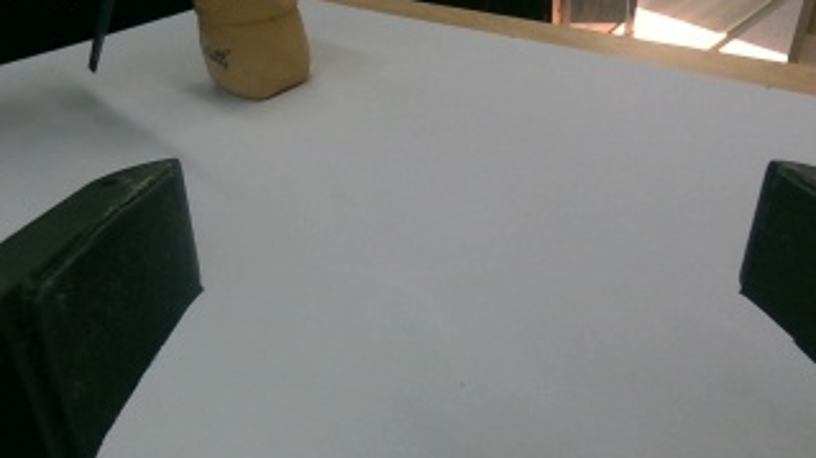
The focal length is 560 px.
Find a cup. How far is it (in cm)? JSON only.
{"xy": [254, 39], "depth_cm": 38.7}
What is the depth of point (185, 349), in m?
0.215
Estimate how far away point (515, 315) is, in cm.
21.0
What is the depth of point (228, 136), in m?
0.365
